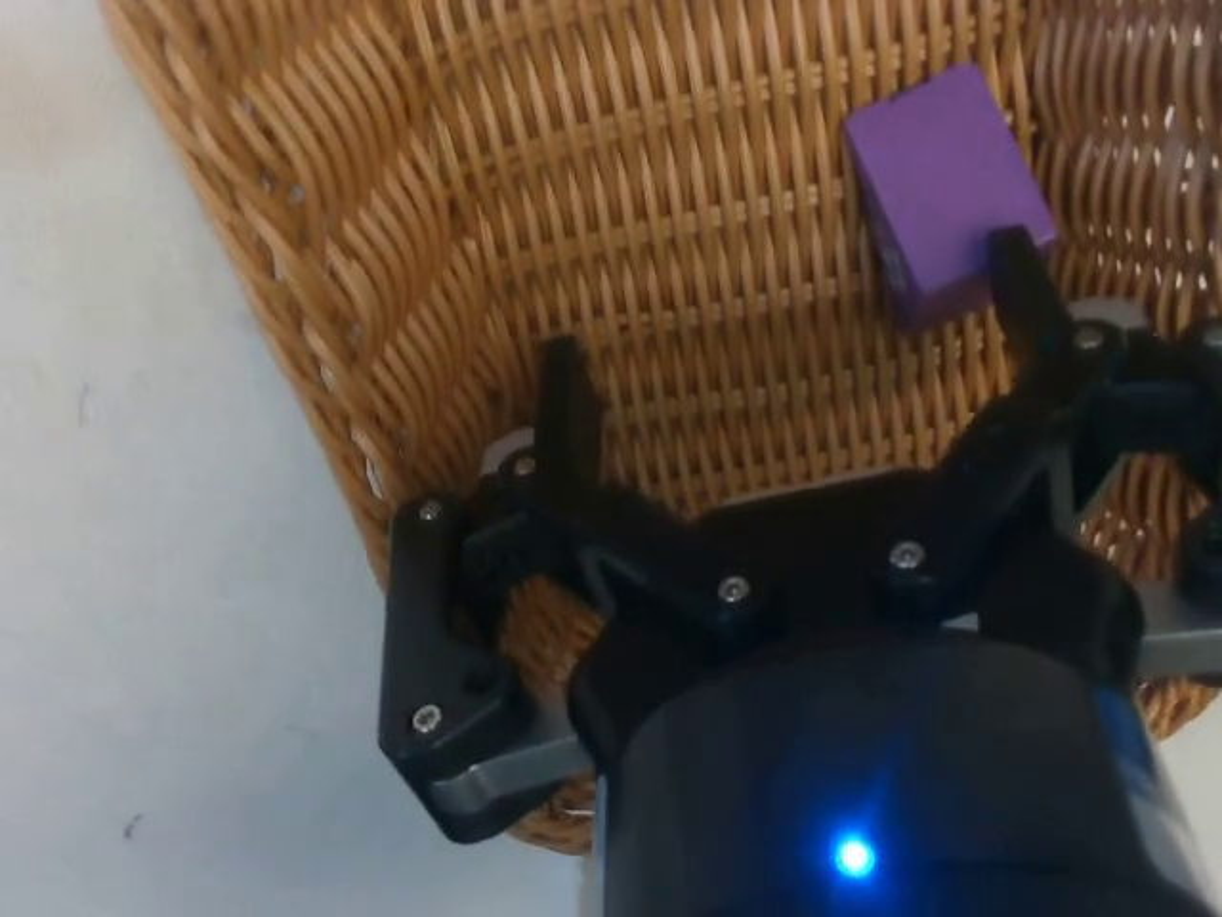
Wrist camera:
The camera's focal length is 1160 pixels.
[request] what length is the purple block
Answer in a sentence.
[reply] From one end to the other, the purple block is roughly 0.047 metres.
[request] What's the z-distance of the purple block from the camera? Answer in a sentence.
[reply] The z-distance from the camera to the purple block is 0.242 metres.
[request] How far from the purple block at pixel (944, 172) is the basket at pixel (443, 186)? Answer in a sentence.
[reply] The segment joining the basket at pixel (443, 186) and the purple block at pixel (944, 172) has a length of 0.106 metres.
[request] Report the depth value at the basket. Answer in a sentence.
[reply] Looking through the camera, the basket is about 0.252 metres away.
